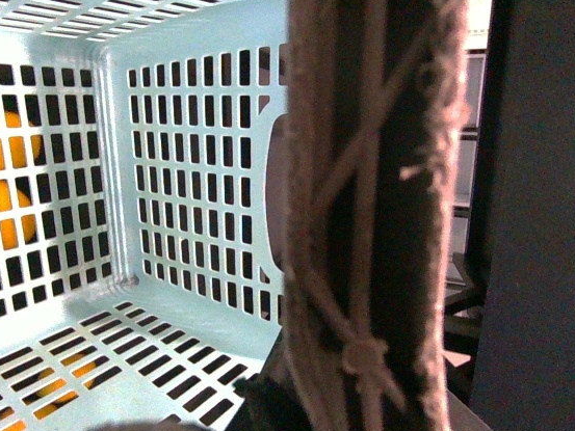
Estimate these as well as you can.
Query: How much farther off is the spot at pixel x=186, y=333 than the spot at pixel x=71, y=7? A rough figure will do. Write numbers in words.
Result: ten centimetres
Query: How much farther off is the spot at pixel x=161, y=288 than the spot at pixel x=45, y=358? A rough figure will do. Write numbers in words.
Result: eight centimetres
Query: Need depth of the spot at pixel x=56, y=353 from the camera. A rough figure will do. Write numbers in words.
Result: thirty centimetres
Query: Can you tell how far the spot at pixel x=138, y=38 is from the camera? A rough figure will do. Write numbers in words.
Result: twenty-nine centimetres
Query: Estimate the camera's range to the spot at pixel x=110, y=393. A rough figure will do. Write numbers in words.
Result: twenty-seven centimetres
Query: How far off is the spot at pixel x=138, y=38 from the spot at pixel x=186, y=333? A rough figure will do. Write numbers in words.
Result: twenty-two centimetres
